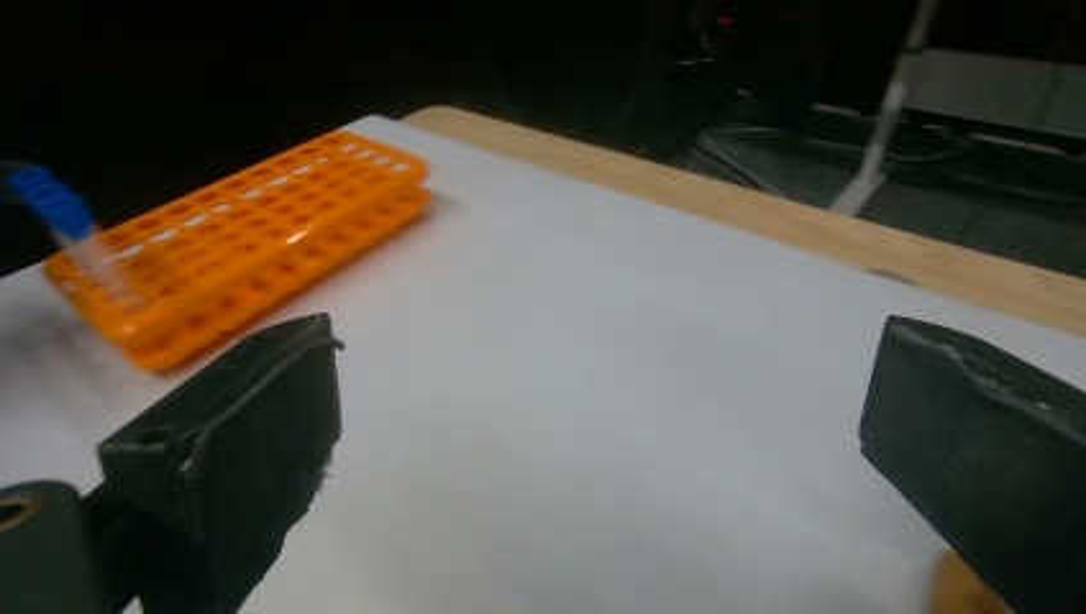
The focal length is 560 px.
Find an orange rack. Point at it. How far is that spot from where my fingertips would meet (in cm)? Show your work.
Where the fingertips would meet: pixel (585, 338), depth ≈ 11.2 cm
Orange rack: pixel (224, 251), depth ≈ 36.0 cm
Forward = object depth - fingertip depth = 36.0 - 11.2 = 24.8 cm
Right of the fingertips ≈ -21.5 cm
Down from the fingertips ≈ -4.2 cm
Straight-line distance = √(forward² + right² + down²) = √(24.8² + (-21.5)² + (-4.2)²) = 33.1 cm
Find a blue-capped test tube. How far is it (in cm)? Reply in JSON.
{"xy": [49, 198], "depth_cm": 27.9}
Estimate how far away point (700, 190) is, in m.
0.508
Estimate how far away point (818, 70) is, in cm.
147.9
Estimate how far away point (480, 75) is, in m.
1.603
